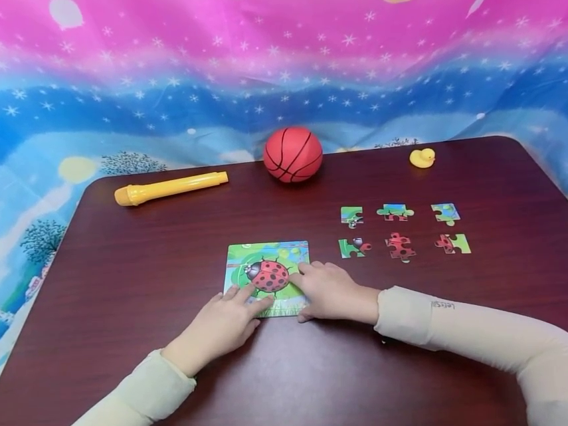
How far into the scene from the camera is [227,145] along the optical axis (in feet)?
2.279

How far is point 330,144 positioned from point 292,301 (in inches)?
15.80

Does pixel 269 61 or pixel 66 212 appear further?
pixel 66 212

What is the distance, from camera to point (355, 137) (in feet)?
2.277

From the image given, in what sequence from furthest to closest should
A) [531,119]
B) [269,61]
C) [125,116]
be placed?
[531,119], [125,116], [269,61]

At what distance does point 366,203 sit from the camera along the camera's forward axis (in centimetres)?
62.9

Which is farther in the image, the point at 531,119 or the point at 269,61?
the point at 531,119

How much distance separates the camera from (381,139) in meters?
0.715

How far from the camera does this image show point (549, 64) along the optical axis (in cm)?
56.6

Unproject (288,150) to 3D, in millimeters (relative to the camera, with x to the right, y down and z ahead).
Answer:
(8, -133, 593)

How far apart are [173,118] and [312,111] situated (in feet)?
0.905

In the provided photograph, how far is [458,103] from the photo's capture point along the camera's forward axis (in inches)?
25.43

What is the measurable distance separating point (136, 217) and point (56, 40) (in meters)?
0.358

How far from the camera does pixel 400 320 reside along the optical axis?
1.188 ft

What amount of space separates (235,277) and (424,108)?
55.1 centimetres

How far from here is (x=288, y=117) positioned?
0.631m

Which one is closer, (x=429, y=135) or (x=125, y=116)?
(x=125, y=116)

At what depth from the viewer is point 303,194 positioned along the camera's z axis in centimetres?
66.0

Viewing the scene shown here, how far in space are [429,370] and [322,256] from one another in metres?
0.243

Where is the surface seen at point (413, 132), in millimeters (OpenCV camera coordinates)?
(299, -206, 713)

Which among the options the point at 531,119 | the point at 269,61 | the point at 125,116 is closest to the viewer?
the point at 269,61

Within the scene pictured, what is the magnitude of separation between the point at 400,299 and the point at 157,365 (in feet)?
0.971

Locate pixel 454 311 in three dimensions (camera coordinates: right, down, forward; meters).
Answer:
(0.198, 0.127, 0.360)
